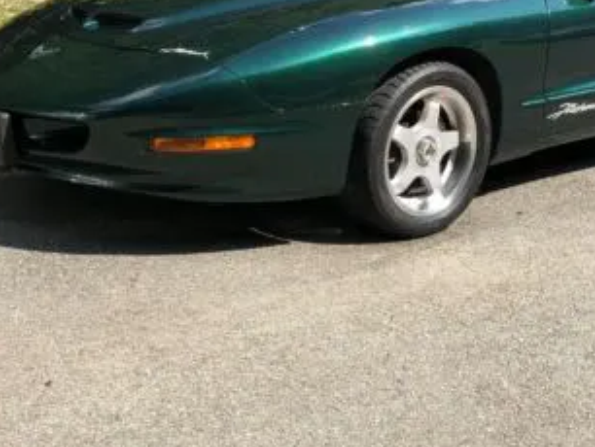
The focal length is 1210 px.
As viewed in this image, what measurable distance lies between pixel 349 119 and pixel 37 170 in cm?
116

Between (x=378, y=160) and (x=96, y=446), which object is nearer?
(x=96, y=446)

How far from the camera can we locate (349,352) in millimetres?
3727

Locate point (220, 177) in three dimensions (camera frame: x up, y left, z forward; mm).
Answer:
(165, 274, 4382)

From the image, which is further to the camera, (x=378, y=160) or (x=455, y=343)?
(x=378, y=160)

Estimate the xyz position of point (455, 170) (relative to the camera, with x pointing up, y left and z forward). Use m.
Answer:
(0.22, -0.65, 4.91)

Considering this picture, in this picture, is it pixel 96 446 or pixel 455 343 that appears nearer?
pixel 96 446

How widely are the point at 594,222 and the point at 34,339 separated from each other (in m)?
2.48

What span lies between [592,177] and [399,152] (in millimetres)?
1512

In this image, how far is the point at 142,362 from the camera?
142 inches

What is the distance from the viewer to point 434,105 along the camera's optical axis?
15.6 feet

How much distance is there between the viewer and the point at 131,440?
3155 mm

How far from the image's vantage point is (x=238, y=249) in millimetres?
4617

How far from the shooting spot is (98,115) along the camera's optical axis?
432 centimetres

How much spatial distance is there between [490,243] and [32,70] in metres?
1.89

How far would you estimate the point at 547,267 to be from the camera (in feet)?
14.9

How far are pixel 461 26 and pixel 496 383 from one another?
69.4 inches

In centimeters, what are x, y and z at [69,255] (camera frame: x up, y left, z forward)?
(-11, 82, 448)

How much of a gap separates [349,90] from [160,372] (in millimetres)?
1416

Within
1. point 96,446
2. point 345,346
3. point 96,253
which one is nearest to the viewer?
point 96,446

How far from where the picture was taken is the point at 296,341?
12.5ft

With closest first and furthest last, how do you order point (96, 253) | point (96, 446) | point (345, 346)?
point (96, 446), point (345, 346), point (96, 253)

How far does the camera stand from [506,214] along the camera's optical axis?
519 cm
